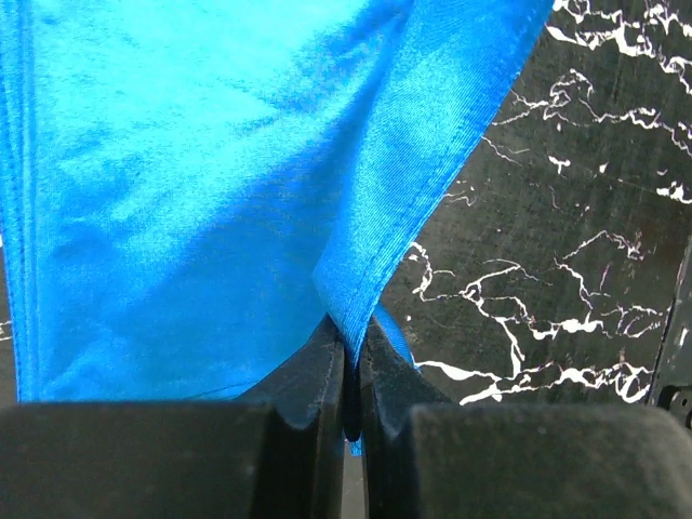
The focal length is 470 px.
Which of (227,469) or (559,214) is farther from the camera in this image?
(559,214)

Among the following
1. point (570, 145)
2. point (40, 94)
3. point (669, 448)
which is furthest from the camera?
point (570, 145)

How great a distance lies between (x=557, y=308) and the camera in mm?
280

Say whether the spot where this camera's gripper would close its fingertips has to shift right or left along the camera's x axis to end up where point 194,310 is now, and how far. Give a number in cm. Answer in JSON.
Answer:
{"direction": "left", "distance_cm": 6.5}

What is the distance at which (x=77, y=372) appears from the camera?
185 millimetres

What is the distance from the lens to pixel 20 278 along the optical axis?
0.174 m

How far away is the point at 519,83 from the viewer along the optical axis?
24.4cm

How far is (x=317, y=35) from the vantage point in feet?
0.639

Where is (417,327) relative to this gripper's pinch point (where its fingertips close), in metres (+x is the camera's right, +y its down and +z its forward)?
(0.036, 0.017, 0.097)

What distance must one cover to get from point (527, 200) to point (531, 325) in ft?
0.246

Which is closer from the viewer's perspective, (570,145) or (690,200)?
(570,145)

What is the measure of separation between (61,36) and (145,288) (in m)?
0.094

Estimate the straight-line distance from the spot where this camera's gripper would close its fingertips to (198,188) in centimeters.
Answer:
8.6

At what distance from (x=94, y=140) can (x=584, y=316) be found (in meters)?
0.281

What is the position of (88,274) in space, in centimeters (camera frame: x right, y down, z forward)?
(-9.8, 0.6, 18.0)

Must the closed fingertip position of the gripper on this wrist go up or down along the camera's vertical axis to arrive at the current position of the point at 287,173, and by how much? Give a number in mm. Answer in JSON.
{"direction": "up", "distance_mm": 55}

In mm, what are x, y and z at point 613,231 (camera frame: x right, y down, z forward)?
(168, -17, 287)

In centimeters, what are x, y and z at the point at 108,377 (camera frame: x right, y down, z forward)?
(-9.6, 4.8, 19.0)

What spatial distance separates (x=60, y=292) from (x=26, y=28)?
0.093 m

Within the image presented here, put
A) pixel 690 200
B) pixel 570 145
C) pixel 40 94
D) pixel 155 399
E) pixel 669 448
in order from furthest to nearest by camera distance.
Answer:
pixel 690 200 > pixel 570 145 > pixel 155 399 > pixel 40 94 > pixel 669 448

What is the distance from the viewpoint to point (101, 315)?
0.606 ft

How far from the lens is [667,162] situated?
0.966ft

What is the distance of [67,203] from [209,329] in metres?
0.072

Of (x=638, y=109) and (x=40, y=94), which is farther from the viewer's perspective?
(x=638, y=109)

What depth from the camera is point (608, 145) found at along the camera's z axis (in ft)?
0.897

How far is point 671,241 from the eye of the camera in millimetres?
309

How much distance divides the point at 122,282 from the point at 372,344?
0.120 metres
